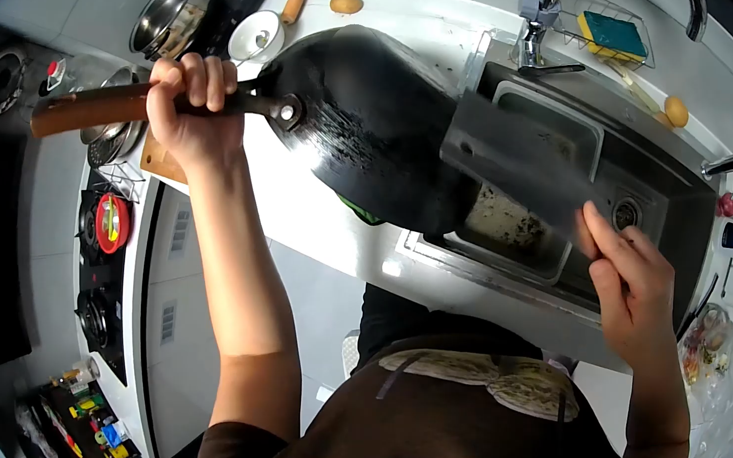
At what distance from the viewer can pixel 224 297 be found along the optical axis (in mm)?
266

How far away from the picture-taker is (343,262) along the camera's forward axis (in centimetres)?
54.5

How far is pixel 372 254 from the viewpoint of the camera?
0.54 metres

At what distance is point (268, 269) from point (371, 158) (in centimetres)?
14.6

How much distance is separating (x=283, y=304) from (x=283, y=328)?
2.5 centimetres

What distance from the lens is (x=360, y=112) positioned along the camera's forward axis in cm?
23.2

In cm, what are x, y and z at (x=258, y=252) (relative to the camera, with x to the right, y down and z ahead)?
(-10.2, 2.2, 27.4)

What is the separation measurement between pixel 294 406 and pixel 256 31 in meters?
0.71

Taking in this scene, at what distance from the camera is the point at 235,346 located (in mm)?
270

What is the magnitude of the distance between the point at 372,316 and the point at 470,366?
0.50 meters

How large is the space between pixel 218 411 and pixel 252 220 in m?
0.19

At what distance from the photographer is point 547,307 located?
47.4cm

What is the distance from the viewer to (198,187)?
0.23 m

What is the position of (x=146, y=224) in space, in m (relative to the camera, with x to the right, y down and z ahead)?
(-0.674, -0.015, 0.753)

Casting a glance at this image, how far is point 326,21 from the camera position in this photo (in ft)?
1.75

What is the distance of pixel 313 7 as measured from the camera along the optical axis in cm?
53.1

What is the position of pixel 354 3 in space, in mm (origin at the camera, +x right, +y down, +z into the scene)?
(-36, -462, 501)
